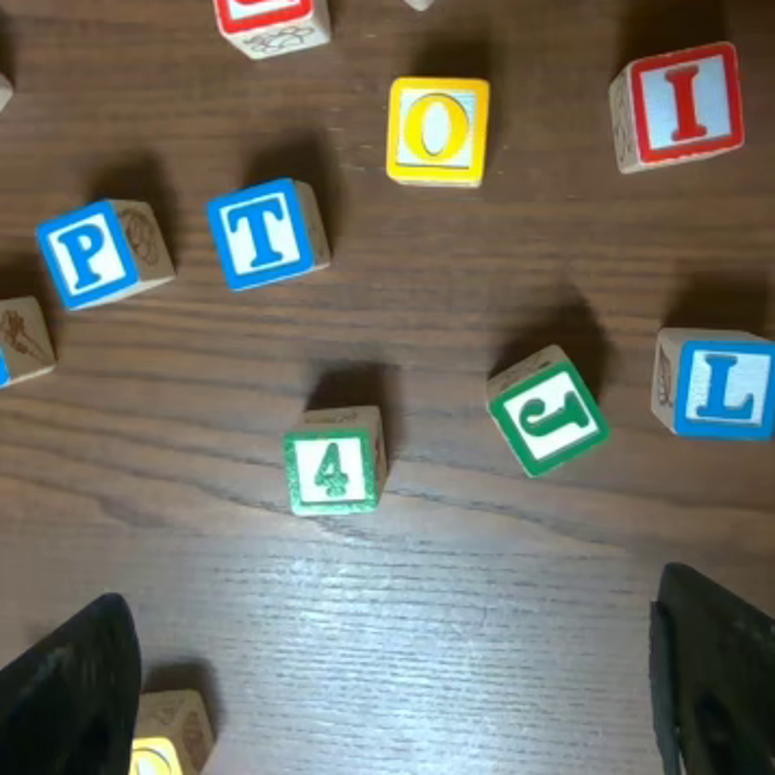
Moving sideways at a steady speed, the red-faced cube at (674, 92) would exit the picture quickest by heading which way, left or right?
right
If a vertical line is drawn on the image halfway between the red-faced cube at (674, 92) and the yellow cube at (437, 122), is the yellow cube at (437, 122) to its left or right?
left
